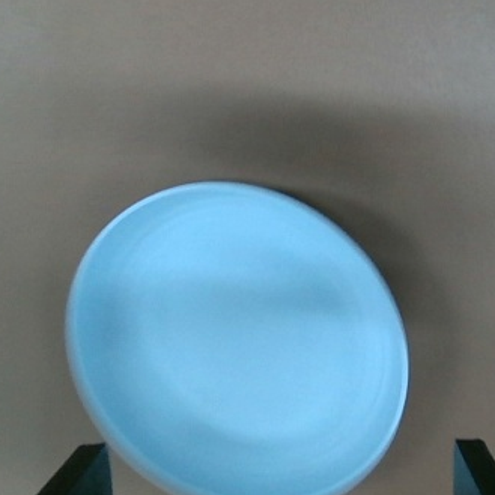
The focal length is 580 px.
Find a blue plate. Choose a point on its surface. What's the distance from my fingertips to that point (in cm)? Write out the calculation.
Where the fingertips would meet: pixel (282, 452), depth ≈ 16.4 cm
Blue plate: pixel (238, 346), depth ≈ 35.7 cm
Ahead = object depth - fingertip depth = 35.7 - 16.4 = 19.3 cm
Right of the fingertips ≈ -4.0 cm
Down from the fingertips ≈ 0.6 cm
Distance = sqrt(ahead^2 + right^2 + down^2) = sqrt(19.3^2 + (-4.0)^2 + 0.6^2) = 19.7 cm
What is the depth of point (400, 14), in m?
0.301
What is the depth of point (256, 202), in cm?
32.6
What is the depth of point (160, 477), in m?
0.361
